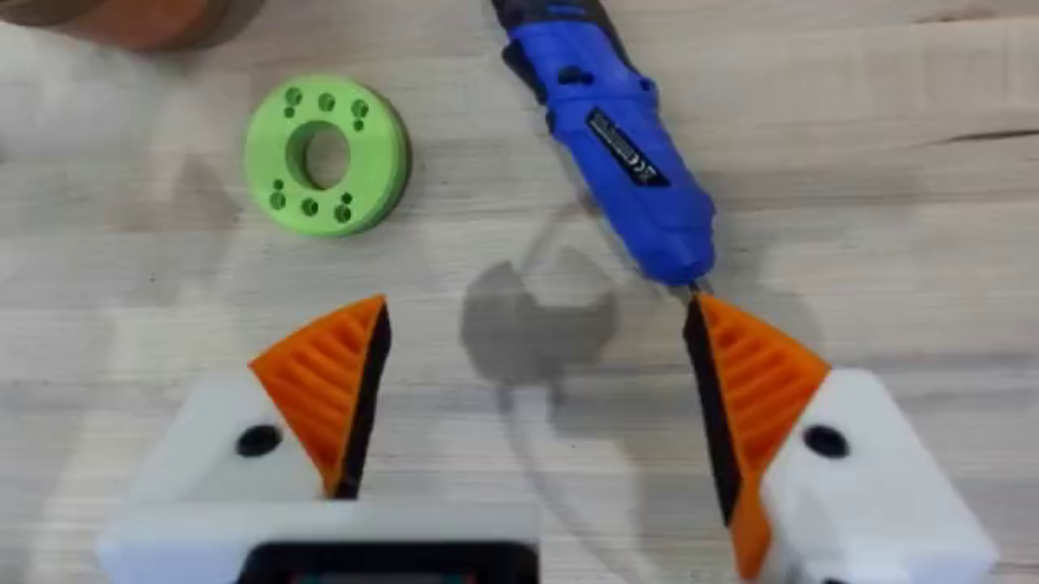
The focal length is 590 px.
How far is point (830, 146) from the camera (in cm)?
31.2
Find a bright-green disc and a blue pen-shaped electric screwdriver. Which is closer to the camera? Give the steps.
Bright-green disc: at (319, 103), depth ≈ 32.3 cm
Blue pen-shaped electric screwdriver: at (564, 54), depth ≈ 27.5 cm
Compare the depths: 27.5 < 32.3
Answer: blue pen-shaped electric screwdriver
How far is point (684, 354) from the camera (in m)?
0.33
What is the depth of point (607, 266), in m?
0.33
